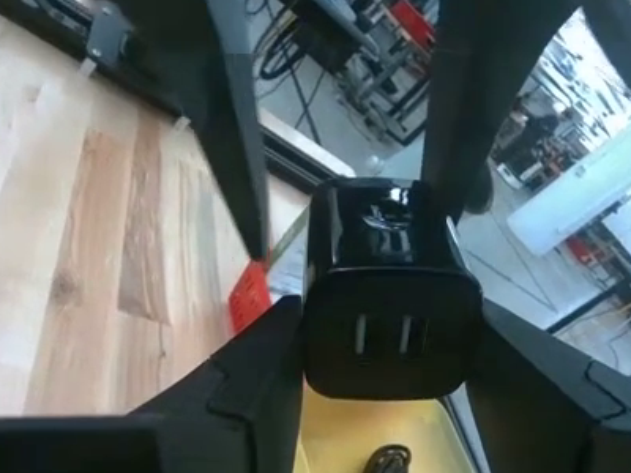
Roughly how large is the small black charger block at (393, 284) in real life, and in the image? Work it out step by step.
Physical size ≈ 4.7 cm
Edge pixels: (393, 180), (393, 399)
Apparent size = 399 − 180 = 219 px
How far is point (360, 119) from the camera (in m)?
4.462
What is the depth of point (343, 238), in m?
0.097
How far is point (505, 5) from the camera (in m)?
0.099
